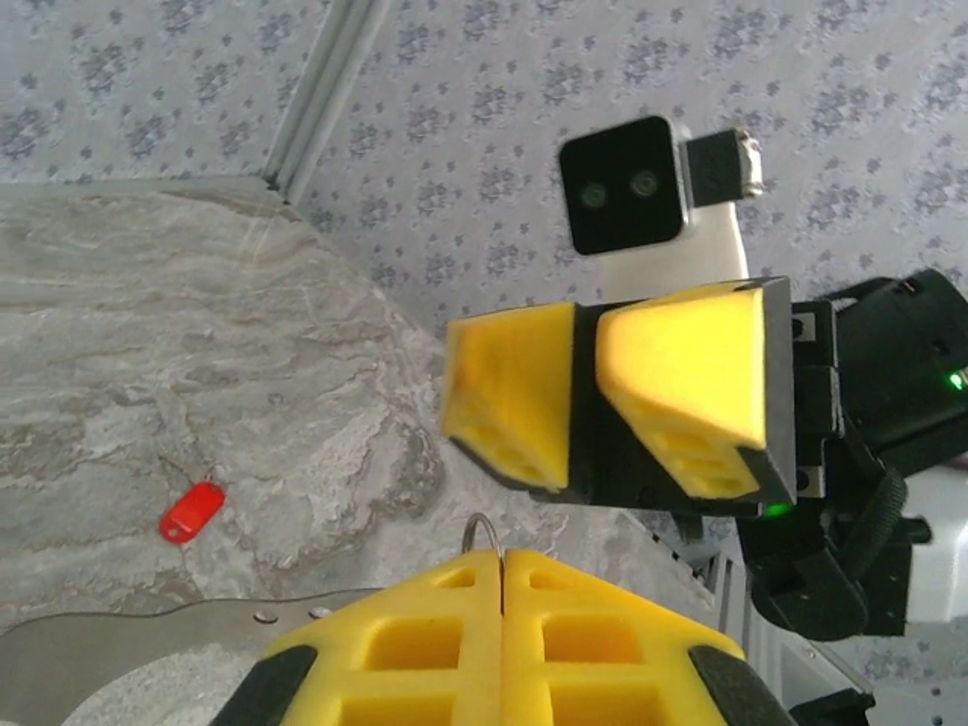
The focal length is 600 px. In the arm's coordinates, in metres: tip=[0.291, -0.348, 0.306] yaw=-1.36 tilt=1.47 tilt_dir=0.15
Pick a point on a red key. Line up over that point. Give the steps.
Red key: pixel (192, 513)
Where the gripper would land: below the picture
Offset right in the picture: about -0.060 m
Offset up in the picture: about 0.202 m
Picture right, in the arm's axes = (cos(yaw), sin(yaw)) = (cos(-1.36), sin(-1.36)) = (0.209, -0.978)
Picture up, in the arm's axes = (-sin(yaw), cos(yaw)) = (0.978, 0.209)
Move = offset right * picture right + offset up * picture up = -0.060 * (0.209, -0.978) + 0.202 * (0.978, 0.209) = (0.185, 0.101) m
Target = tip + move = (0.291, -0.348) + (0.185, 0.101) = (0.476, -0.247) m
Length of the move = sqrt(0.185^2 + 0.101^2) = 0.211 m
Lined up before moving (within 0.02 m)? 0.211 >= 0.02, so no
